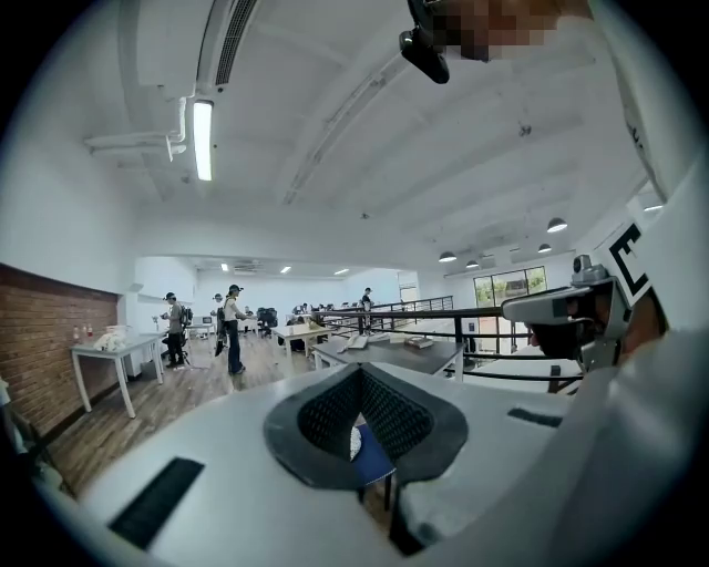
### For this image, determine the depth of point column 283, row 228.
328.3 cm

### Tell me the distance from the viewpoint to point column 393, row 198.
384.3 cm

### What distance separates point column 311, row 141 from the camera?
195.4 cm

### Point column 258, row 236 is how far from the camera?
295.8 cm

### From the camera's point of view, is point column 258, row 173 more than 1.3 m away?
yes

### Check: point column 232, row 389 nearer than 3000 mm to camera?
yes

